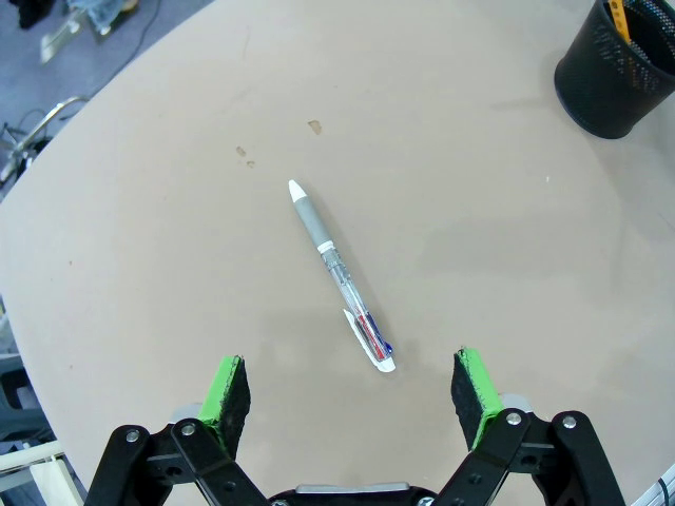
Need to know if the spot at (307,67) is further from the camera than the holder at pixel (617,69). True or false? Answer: True.
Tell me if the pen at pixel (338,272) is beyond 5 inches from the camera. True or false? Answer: True.
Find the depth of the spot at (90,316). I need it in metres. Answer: 0.275 metres.
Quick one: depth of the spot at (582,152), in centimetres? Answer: 23.4 centimetres.
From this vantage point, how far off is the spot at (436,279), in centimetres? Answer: 24.0 centimetres.
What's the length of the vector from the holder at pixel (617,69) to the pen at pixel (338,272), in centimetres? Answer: 22.1 centimetres.
